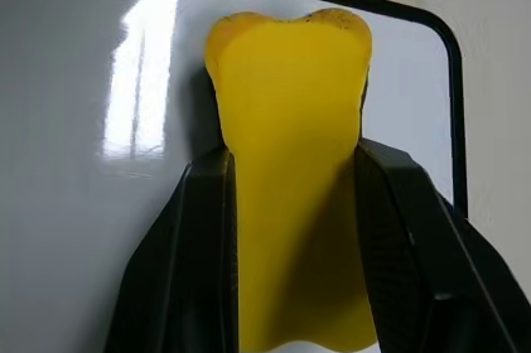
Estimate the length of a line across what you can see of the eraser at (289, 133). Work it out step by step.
Actual span: about 6.2 cm
Opposite edges: (287, 19), (294, 341)
Span in pixels = sqrt((294 - 287)^2 + (341 - 19)^2) = 322 px
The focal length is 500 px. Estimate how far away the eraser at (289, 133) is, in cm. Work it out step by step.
Distance from the camera = focal length * actual span / span in pixels = 500 * 6.2 / 322 = 9.6 cm
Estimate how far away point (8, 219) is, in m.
0.09
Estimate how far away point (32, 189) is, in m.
0.10
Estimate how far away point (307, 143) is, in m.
0.10
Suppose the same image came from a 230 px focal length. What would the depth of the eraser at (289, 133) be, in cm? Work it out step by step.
Distance from the camera = focal length * actual span / span in pixels = 230 * 6.2 / 322 = 4.4 cm
